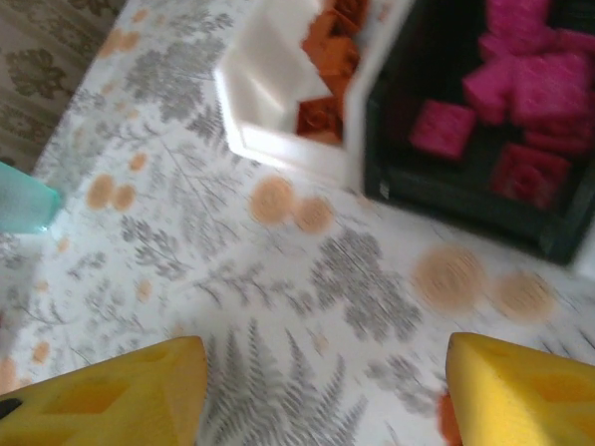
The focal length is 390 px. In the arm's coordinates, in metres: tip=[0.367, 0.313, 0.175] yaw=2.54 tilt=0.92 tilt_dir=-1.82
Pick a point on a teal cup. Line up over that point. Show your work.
Teal cup: at (20, 199)
Going straight down, the gripper lands at: (437, 363)
Error right in the picture ≈ -0.383 m
Error up in the picture ≈ 0.160 m
Picture right, in the arm's axes = (cos(yaw), sin(yaw)) = (cos(2.54), sin(2.54)) = (-0.824, 0.566)
Picture up, in the arm's axes = (-sin(yaw), cos(yaw)) = (-0.566, -0.824)
Move = error right × picture right + error up × picture up = -0.383 × (-0.824, 0.566) + 0.160 × (-0.566, -0.824) = (0.225, -0.349) m
Target = tip + move = (0.367, 0.313) + (0.225, -0.349) = (0.592, -0.036) m
Distance to move = √(0.225² + (-0.349)²) = 0.415 m
Lined up before moving (within 0.02 m)? 0.415 ≥ 0.02, so no
